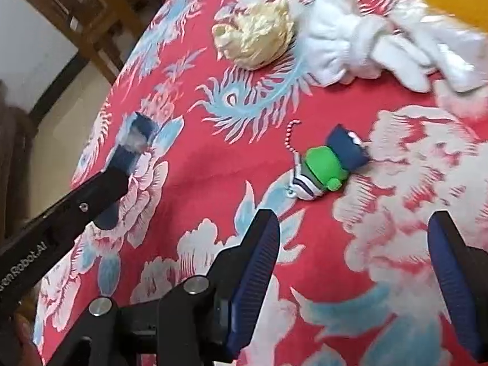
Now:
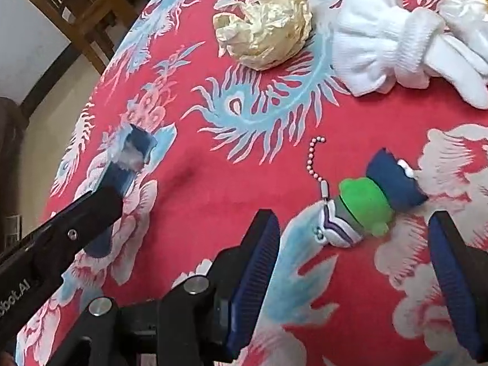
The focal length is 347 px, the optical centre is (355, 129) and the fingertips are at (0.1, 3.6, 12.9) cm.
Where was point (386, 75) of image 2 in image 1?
[346, 69]
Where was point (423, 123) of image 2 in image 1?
[376, 106]
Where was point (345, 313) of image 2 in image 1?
[309, 252]
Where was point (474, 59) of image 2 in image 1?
[415, 53]
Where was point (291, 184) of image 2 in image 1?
[273, 157]
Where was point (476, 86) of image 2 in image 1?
[415, 75]
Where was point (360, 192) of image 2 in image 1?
[320, 156]
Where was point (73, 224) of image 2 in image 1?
[85, 199]
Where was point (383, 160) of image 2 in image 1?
[339, 133]
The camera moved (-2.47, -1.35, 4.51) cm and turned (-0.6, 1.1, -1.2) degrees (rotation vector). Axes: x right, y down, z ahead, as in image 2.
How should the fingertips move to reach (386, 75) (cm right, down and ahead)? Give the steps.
Same point in image 1: (346, 69)
Lens distortion: small
Without the rotation = (346, 69) rotated by (0.6, -1.1, 1.2) degrees = (341, 65)
Shift in x = 341 - 386 = -45 px
Pixels from centre = 341 - 355 = -14 px
Depth = (focal length · move right - pixels from centre · move ahead) / shift = (347 · (-2.47) - (-14) · 4.51) / (-45) = (-857.09 - (-63.14)) / (-45) = -793.95 / (-45) = 17.6 cm
Right of the camera = (x - centre x) · depth / focal length = (386 - 355) · 17.6 / 347 = 1.6 cm
Down from the camera = (y - centre y) · depth / focal length = (75 - 129) · 17.6 / 347 = -2.7 cm
From the fingertips = (right, down, depth) - fingertips = (1.6, -2.7, 17.6) - (0.1, 3.6, 12.9) = (1.5, -6.3, 4.7) cm
Between the fingers? no
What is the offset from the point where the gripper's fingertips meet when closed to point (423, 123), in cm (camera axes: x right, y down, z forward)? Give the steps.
Same point in image 1: (376, 106)
Lens distortion: small
Without the rotation = (376, 106) rotated by (0.6, -1.1, 1.2) degrees = (370, 103)
Shift in x = 370 - 423 = -53 px
Pixels from centre = 370 - 355 = 15 px
Depth = (focal length · move right - pixels from centre · move ahead) / shift = (347 · (-2.47) - 15 · 4.51) / (-53) = (-857.09 - 67.65) / (-53) = -924.74 / (-53) = 17.4 cm
Right of the camera = (x - centre x) · depth / focal length = (423 - 355) · 17.4 / 347 = 3.4 cm
Down from the camera = (y - centre y) · depth / focal length = (123 - 129) · 17.4 / 347 = -0.3 cm
From the fingertips = (right, down, depth) - fingertips = (3.4, -0.3, 17.4) - (0.1, 3.6, 12.9) = (3.3, -3.9, 4.5) cm
Between the fingers? no
